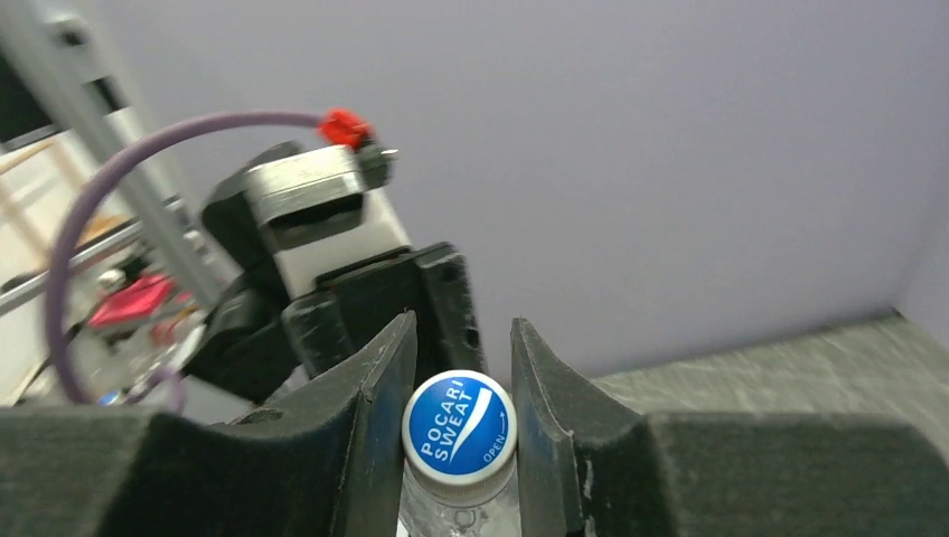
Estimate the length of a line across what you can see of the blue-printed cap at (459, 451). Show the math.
True size ≈ 3.1 cm
Edges: (459, 370), (459, 503)
Apparent size = 503 - 370 = 133 px
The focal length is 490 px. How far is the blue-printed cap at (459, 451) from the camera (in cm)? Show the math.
Depth = focal length * true size / apparent size = 490 * 3.1 / 133 = 11.4 cm
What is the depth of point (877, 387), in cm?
67.9
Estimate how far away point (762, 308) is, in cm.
76.6
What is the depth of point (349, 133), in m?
0.21
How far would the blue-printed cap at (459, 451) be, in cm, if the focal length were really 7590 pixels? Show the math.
Depth = focal length * true size / apparent size = 7590 * 3.1 / 133 = 176.9 cm
